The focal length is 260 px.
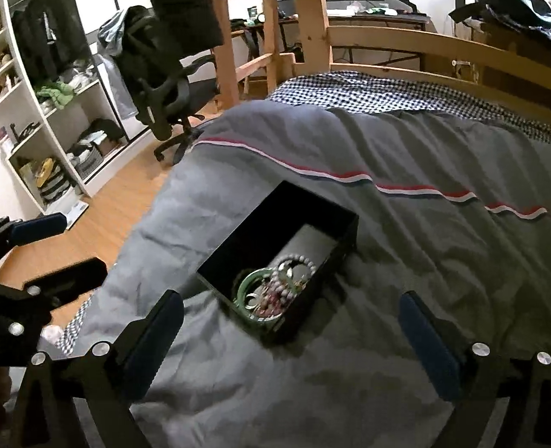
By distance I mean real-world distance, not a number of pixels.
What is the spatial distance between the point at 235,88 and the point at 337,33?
39.1 cm

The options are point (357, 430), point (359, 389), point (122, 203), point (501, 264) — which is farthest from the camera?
point (122, 203)

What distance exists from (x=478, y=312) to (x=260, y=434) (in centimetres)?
28.7

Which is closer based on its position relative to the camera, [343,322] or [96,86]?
[343,322]

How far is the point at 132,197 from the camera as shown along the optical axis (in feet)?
5.01

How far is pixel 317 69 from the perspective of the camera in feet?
2.68

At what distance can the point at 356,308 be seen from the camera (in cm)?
28.9

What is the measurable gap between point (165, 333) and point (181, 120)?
171.4 centimetres

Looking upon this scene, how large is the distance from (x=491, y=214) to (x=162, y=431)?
0.52m

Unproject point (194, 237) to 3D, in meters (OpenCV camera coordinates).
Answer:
(-0.111, 0.019, 0.350)

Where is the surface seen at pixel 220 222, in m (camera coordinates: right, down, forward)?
(-0.078, -0.002, 0.369)

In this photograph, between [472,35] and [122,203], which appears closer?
[472,35]

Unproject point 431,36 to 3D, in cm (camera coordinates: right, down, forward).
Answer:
(45.3, -56.0, 53.2)

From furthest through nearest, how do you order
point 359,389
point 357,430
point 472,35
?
point 472,35 → point 359,389 → point 357,430

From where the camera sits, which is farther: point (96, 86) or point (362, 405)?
point (96, 86)

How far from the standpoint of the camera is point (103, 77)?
1.50m

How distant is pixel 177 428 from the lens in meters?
0.21

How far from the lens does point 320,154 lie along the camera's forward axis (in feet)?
1.51

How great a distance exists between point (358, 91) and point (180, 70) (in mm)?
1008

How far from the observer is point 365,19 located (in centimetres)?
113.1

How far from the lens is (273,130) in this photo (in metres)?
0.49

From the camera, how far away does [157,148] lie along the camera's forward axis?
1.74m

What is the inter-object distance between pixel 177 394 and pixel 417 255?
0.34m
